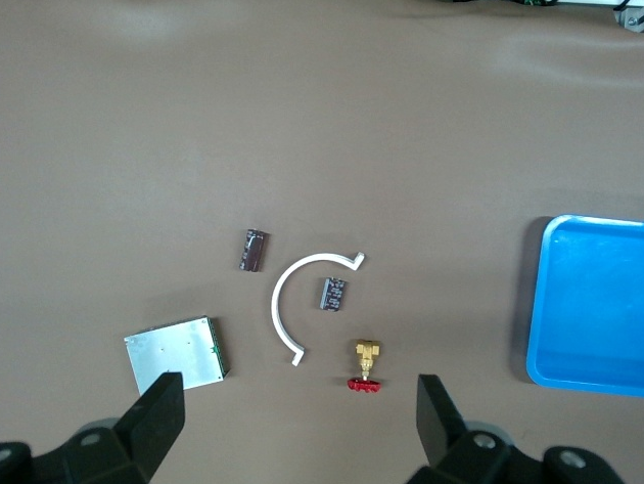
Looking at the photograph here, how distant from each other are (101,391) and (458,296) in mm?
589

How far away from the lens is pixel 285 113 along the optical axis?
0.615 meters

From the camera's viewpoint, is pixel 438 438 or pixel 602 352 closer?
pixel 438 438

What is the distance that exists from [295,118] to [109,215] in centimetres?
33.0

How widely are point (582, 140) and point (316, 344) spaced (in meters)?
0.523

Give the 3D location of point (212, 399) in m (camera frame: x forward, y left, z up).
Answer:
(0.630, 0.176, -0.252)

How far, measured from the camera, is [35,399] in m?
0.633

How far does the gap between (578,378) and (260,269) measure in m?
0.519

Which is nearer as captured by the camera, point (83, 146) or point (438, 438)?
point (438, 438)

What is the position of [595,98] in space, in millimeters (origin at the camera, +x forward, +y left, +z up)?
(608, -425, 222)

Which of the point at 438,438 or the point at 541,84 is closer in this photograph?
the point at 438,438

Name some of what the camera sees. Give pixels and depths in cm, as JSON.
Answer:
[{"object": "red-handled valve", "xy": [365, 366], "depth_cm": 59.7}]

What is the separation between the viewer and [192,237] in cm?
62.3

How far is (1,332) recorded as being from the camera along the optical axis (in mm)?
630

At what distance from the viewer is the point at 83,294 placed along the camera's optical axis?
62.7 centimetres

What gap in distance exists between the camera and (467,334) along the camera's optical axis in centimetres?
62.1

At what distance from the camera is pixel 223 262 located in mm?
623

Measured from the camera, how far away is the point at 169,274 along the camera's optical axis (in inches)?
24.60
